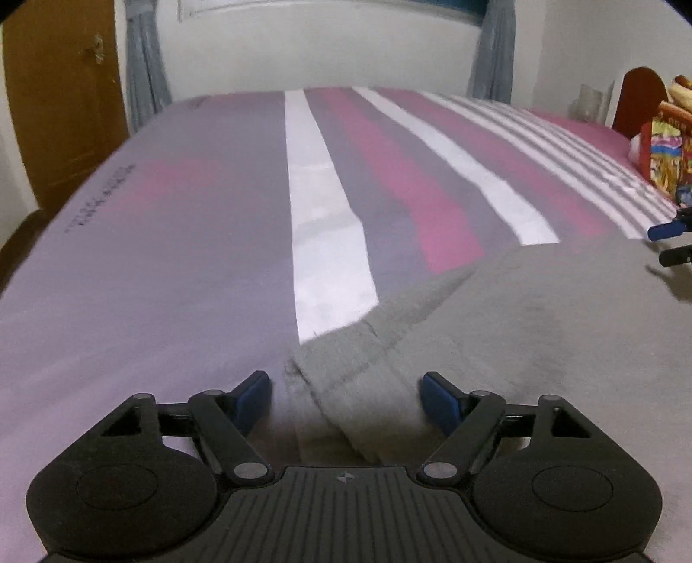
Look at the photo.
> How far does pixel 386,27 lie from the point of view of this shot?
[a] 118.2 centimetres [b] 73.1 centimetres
a
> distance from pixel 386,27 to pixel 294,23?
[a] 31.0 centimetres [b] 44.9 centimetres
b
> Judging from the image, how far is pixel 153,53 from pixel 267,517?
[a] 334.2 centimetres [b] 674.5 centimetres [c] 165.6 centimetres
c
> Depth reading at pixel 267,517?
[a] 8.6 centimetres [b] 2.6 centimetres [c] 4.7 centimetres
c
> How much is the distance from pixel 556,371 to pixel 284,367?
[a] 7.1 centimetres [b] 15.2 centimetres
b
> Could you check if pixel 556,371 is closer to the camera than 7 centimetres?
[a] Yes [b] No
b
